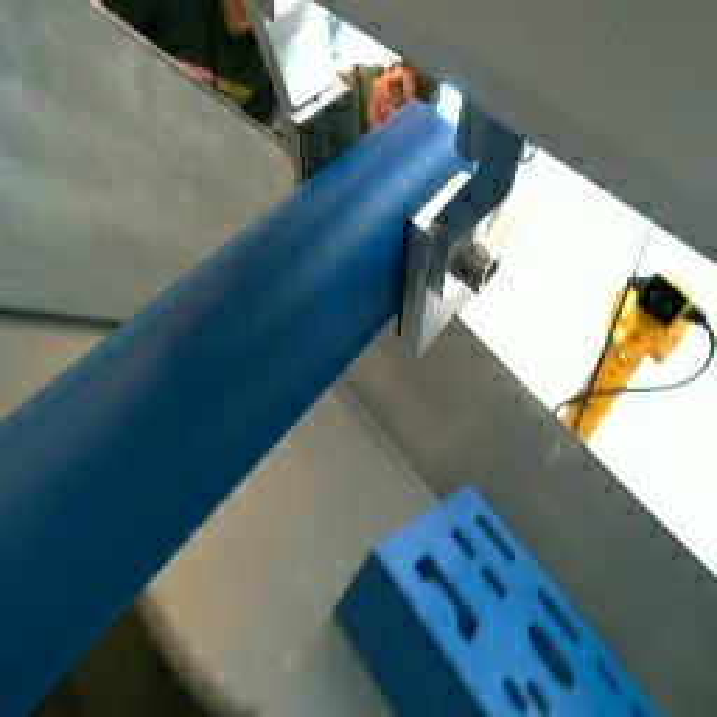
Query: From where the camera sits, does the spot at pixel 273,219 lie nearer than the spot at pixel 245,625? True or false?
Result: True.
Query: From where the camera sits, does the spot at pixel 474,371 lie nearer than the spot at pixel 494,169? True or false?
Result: False.
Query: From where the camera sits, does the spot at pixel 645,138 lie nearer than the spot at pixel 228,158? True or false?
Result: True.
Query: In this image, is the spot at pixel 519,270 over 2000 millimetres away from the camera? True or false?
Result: False.
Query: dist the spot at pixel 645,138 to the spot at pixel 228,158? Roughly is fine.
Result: Measured in 3D, the distance from the spot at pixel 645,138 to the spot at pixel 228,158 is 498 millimetres.
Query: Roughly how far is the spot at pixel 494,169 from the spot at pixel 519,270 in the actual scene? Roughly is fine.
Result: In the real scene, the spot at pixel 494,169 and the spot at pixel 519,270 are separated by 1107 millimetres, point to point.
